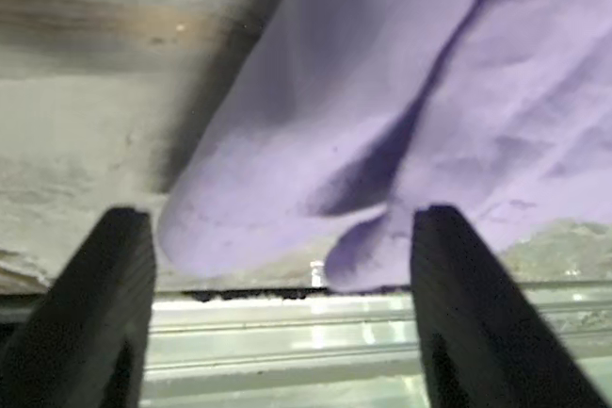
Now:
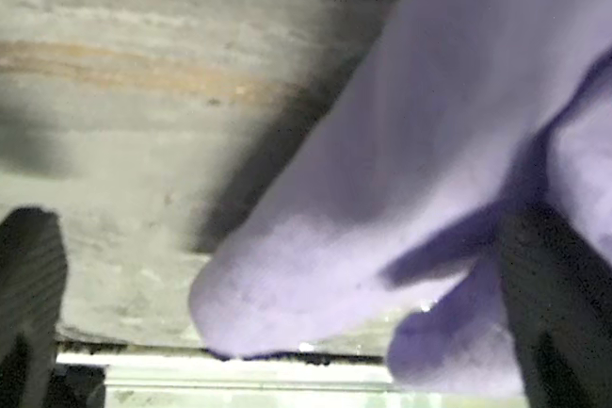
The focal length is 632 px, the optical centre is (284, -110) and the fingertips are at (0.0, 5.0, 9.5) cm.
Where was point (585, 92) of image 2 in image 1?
[482, 2]
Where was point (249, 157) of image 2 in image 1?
[198, 93]
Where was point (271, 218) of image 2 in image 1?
[217, 140]
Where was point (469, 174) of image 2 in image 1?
[384, 82]
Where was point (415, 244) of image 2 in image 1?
[348, 158]
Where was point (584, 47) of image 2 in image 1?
out of view
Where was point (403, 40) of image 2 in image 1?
out of view
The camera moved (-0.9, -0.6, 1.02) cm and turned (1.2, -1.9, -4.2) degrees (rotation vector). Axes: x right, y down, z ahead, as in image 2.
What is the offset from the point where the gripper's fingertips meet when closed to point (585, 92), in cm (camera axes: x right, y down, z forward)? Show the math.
In image 1: (482, 2)
Lens distortion: small
Corrected for the turn = (482, 2) rotated by (-1.2, 1.9, 4.2) degrees = (497, 32)
Shift in x = 497 - 585 = -88 px
Pixels from centre = 497 - 284 = 213 px
Depth = (focal length * move right - pixels from centre * move ahead) / shift = (632 * (-0.9) - 213 * 1.02) / (-88) = (-568.8 - 217.26) / (-88) = -786.06 / (-88) = 8.9 cm
Right of the camera: about 4.3 cm
Down from the camera: about 2.7 cm
Offset = (right, down, depth) - fingertips = (4.3, 2.7, 8.9) - (0.0, 5.0, 9.5) = (4.3, -2.3, -0.6) cm
Between the fingers? no
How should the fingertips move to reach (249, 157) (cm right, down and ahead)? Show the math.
In image 1: (198, 93)
Lens distortion: small
Corrected for the turn = (198, 93) rotated by (-1.2, 1.9, 4.2) degrees = (204, 101)
Shift in y = 101 - 157 = -56 px
Pixels from centre = 101 - (-110) = 211 px
Depth = (focal length * move down - pixels from centre * move ahead) / shift = (632 * (-0.6) - 211 * 1.02) / (-56) = (-379.2 - 215.22) / (-56) = -594.42 / (-56) = 10.6 cm
Right of the camera: about -0.6 cm
Down from the camera: about 4.2 cm
Offset = (right, down, depth) - fingertips = (-0.6, 4.2, 10.6) - (0.0, 5.0, 9.5) = (-0.6, -0.8, 1.1) cm
Between the fingers? maybe
